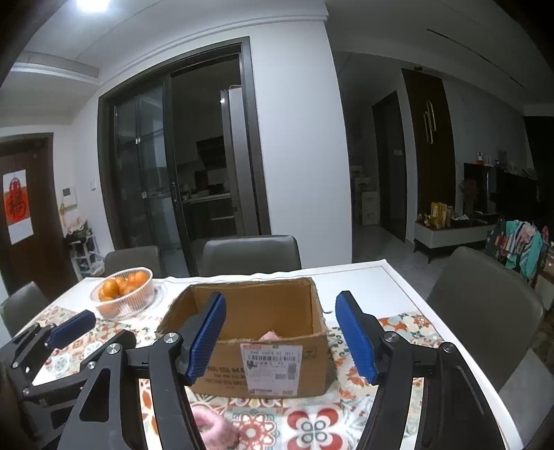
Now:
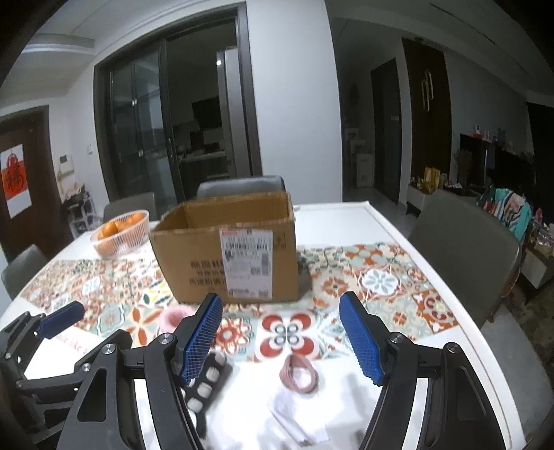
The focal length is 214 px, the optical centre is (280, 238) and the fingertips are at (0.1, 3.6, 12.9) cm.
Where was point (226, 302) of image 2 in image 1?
[247, 397]
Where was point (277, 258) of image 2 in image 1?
[305, 366]
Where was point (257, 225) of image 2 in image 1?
[285, 341]
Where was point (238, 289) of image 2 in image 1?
[260, 389]
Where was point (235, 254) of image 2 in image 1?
[258, 364]
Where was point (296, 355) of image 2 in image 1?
out of view
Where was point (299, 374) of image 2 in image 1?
out of view
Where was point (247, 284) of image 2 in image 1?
[271, 386]
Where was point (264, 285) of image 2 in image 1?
[289, 386]
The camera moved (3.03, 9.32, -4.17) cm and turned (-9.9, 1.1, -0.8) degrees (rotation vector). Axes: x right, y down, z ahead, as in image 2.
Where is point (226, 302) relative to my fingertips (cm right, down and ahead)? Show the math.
Same point in image 1: (247, 397)
Lens distortion: too large to triangulate
Depth by eye ≈ 35.2 cm
Right of the camera ≈ -9.2 cm
Down from the camera ≈ 11.2 cm
From the fingertips = (right, down, depth) - fingertips = (-9.2, 11.2, 35.2) - (0.1, 3.6, 12.9) = (-9.3, 7.6, 22.3) cm
Between the fingers? no
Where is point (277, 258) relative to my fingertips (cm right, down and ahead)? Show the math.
Same point in image 1: (305, 366)
Lens distortion: too large to triangulate
Depth by eye ≈ 30.5 cm
Right of the camera = (x - centre x) × depth / focal length = (277 - 280) × 30.5 / 214 = -0.4 cm
Down from the camera = (y - centre y) × depth / focal length = (258 - 238) × 30.5 / 214 = 2.9 cm
From the fingertips = (right, down, depth) - fingertips = (-0.4, 2.9, 30.5) - (0.1, 3.6, 12.9) = (-0.5, -0.7, 17.6) cm
Between the fingers? no
